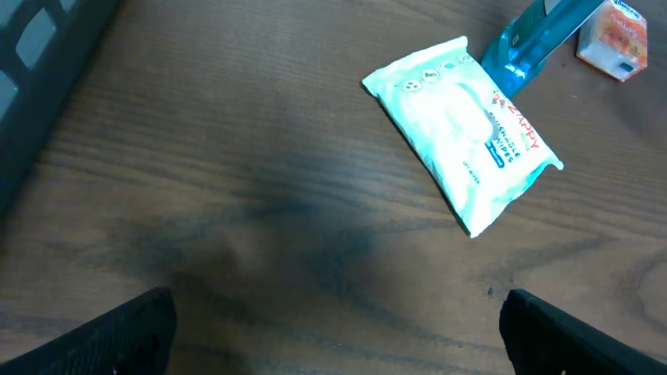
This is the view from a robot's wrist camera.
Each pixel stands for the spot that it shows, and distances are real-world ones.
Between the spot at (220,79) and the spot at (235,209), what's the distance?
9.1 centimeters
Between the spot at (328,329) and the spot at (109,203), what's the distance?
13.3 centimeters
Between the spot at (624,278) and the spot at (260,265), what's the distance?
24.6 centimeters
